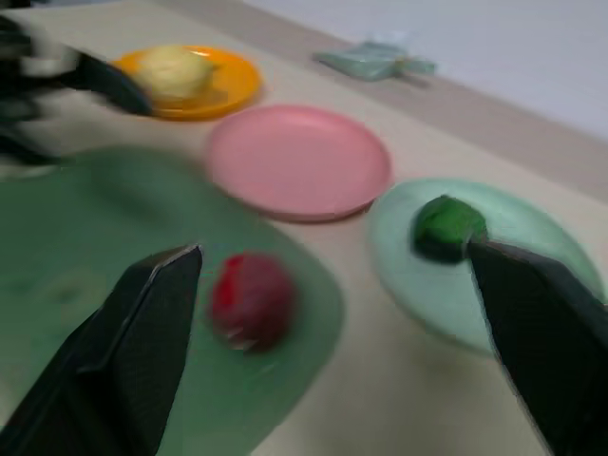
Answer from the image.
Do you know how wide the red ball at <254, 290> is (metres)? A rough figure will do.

About 0.05 m across.

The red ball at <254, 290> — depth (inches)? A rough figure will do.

8 in, roughly.

